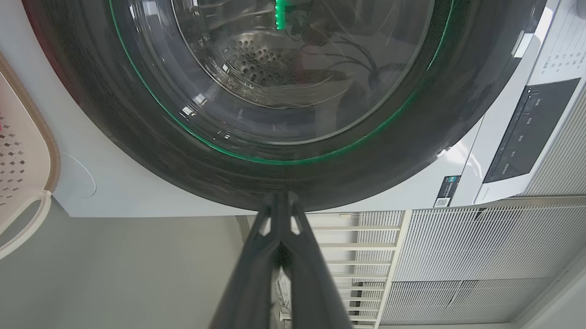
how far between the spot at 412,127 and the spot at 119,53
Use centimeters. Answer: 33.6 cm
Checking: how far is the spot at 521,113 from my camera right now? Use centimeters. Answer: 34.6 cm
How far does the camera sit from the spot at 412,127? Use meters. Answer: 0.315 m
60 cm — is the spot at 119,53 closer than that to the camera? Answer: yes
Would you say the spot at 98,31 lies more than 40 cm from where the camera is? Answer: no
